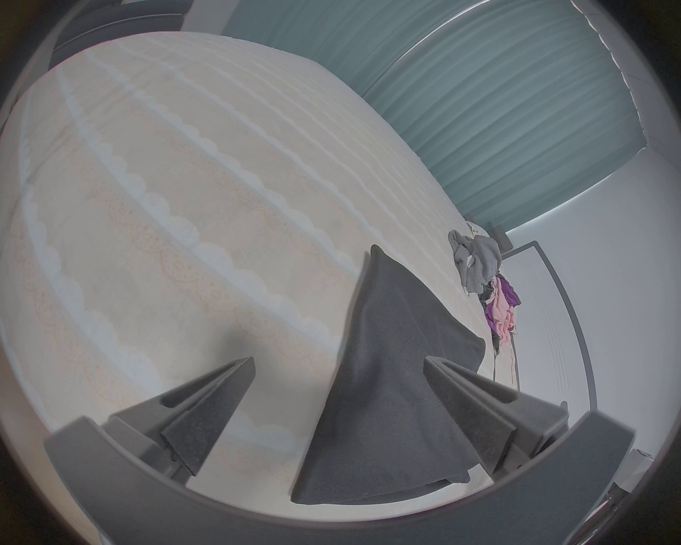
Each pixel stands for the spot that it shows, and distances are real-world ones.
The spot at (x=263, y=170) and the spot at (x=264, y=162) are 13 mm apart.
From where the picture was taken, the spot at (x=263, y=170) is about 156 mm away.
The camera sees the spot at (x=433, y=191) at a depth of 702 mm.
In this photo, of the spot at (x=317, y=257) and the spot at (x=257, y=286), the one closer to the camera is the spot at (x=257, y=286).
